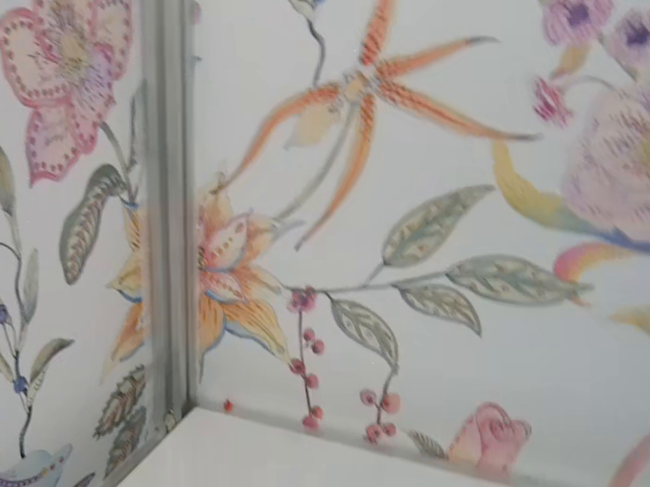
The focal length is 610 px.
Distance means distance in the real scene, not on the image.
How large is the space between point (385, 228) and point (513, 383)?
5.92 inches

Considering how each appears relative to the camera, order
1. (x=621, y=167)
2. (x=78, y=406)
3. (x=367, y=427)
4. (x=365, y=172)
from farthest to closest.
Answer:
1. (x=367, y=427)
2. (x=365, y=172)
3. (x=621, y=167)
4. (x=78, y=406)

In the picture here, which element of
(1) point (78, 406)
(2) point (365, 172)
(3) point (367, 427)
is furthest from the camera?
(3) point (367, 427)

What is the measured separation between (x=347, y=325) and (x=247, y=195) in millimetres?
140

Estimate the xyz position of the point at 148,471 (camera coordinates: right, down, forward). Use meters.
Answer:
(-0.137, 0.171, 0.469)

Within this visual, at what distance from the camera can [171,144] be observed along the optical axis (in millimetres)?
550

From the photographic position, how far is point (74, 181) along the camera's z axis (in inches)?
17.93

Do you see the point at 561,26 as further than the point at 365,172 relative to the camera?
No

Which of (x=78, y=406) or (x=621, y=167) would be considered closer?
(x=78, y=406)

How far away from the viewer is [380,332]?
572mm

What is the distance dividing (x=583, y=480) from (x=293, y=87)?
1.205 feet

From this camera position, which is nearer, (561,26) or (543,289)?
(561,26)

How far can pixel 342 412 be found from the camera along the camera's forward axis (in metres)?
0.594

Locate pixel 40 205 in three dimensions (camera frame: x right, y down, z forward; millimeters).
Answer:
(-203, -29, 419)

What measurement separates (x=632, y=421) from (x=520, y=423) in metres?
0.069

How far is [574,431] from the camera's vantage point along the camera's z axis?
549 millimetres

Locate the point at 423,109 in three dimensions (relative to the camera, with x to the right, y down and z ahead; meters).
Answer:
(0.065, -0.092, 0.532)

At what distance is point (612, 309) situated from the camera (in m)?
0.531

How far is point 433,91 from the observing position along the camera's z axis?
52.8 centimetres

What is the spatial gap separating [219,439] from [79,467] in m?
0.125

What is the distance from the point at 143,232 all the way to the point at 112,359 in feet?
0.375

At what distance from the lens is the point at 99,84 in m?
0.476

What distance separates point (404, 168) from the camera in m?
0.543
